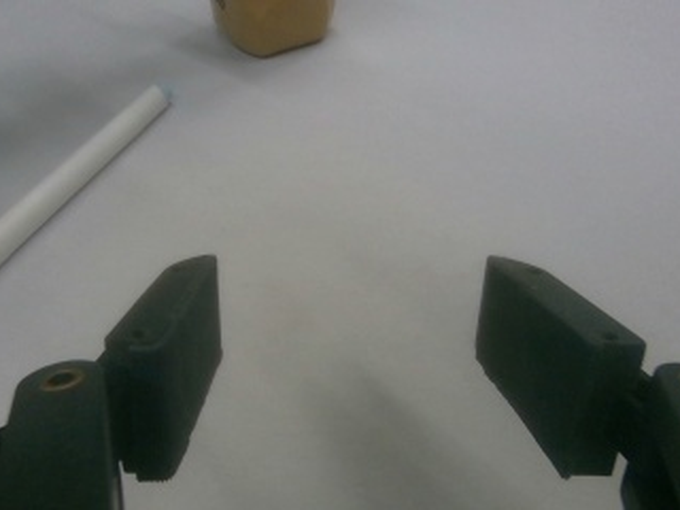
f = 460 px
depth from camera for the point at (330, 117)
In meters, please.
0.229m

please estimate depth for the point at (653, 343)
In meters, please.
0.149m

Could you check if the point at (545, 262) is closer to the camera than 0.07m? Answer yes or no.
No

Using depth, how far is the point at (453, 423) from the point at (330, 117) in meters?
0.155m

The point at (453, 423) or the point at (668, 56), which one's closer?
The point at (453, 423)

Which is closer to where the photo was taken from, the point at (455, 296) or the point at (298, 137)?
The point at (455, 296)

Could you work out the distance between the point at (668, 56) and the point at (653, 343) in meters?
0.190m

